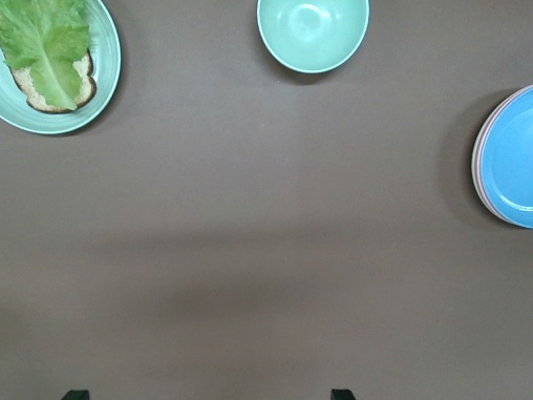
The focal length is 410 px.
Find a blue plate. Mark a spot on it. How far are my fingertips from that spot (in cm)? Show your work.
Where the fingertips would meet: pixel (211, 398), depth ≈ 16.4 cm
Blue plate: pixel (524, 167), depth ≈ 57.3 cm
Ahead = object depth - fingertip depth = 57.3 - 16.4 = 40.9 cm
Right of the fingertips ≈ 41.8 cm
Down from the fingertips ≈ -17.2 cm
Straight-line distance = sqrt(ahead^2 + right^2 + down^2) = sqrt(40.9^2 + 41.8^2 + (-17.2)^2) = 61.0 cm
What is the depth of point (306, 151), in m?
0.569
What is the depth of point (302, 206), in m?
0.587
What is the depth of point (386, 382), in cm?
65.8
